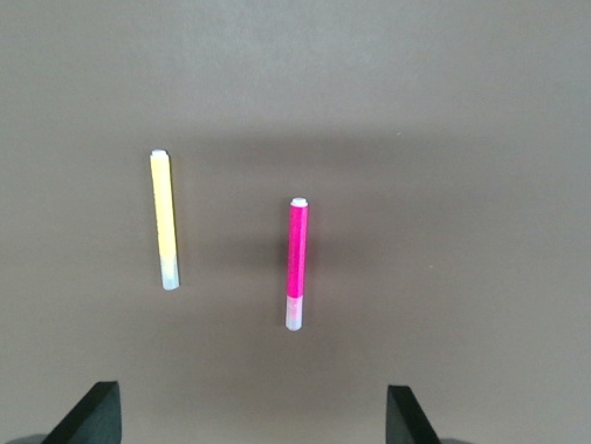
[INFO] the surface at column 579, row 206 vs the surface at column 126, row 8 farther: The surface at column 579, row 206.
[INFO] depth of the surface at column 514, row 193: 16.6 inches.
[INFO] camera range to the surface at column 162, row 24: 14.7 inches.
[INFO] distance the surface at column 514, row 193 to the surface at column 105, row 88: 14.9 inches.
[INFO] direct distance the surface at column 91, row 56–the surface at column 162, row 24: 2.6 inches.
